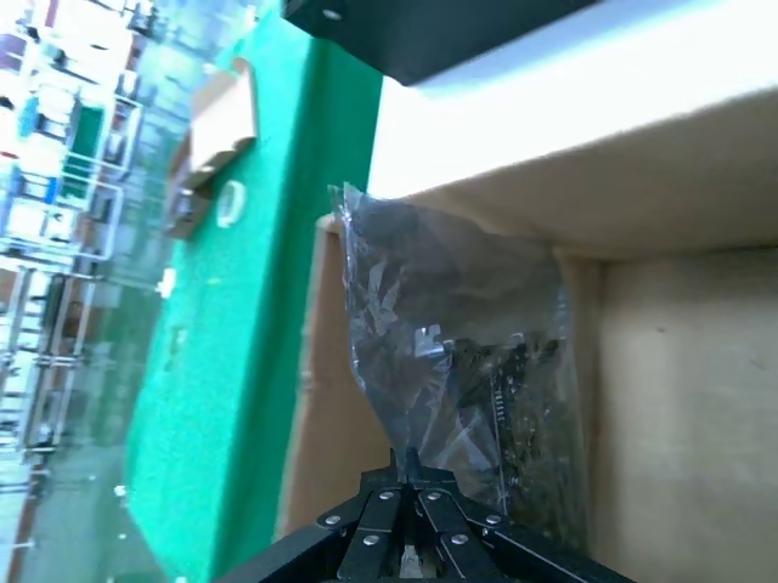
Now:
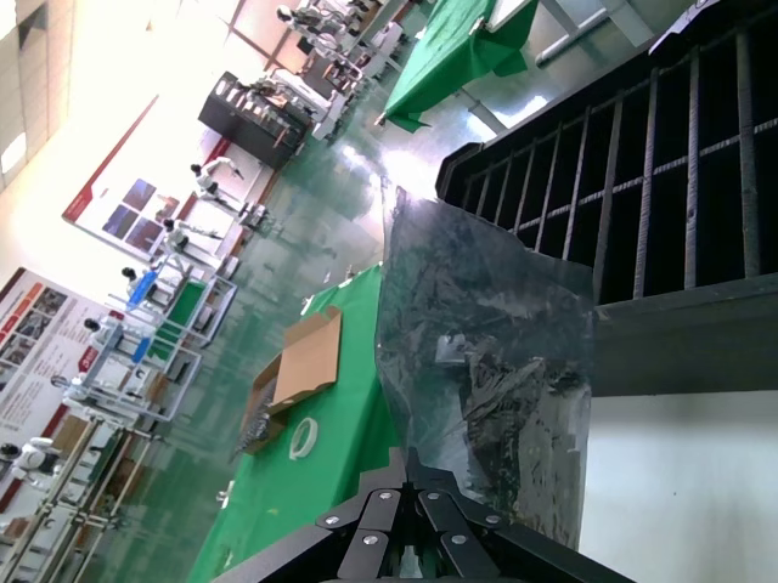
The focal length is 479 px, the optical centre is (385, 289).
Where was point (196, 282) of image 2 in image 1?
[91, 105]
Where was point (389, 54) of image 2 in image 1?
out of view
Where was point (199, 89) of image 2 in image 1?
out of view
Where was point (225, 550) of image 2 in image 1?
[176, 331]
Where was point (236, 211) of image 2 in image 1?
[115, 11]
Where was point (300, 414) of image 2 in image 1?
[224, 181]
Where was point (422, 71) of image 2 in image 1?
out of view
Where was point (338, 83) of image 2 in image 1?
out of view
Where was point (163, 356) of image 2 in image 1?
[80, 195]
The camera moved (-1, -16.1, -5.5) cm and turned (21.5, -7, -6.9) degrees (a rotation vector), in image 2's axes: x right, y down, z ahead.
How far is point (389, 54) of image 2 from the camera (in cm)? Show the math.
In image 1: out of view, so can't triangulate
Depth by eye ≈ 509.5 cm
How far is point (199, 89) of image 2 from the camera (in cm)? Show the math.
In image 1: out of view, so can't triangulate
Depth by eye ≈ 760.2 cm
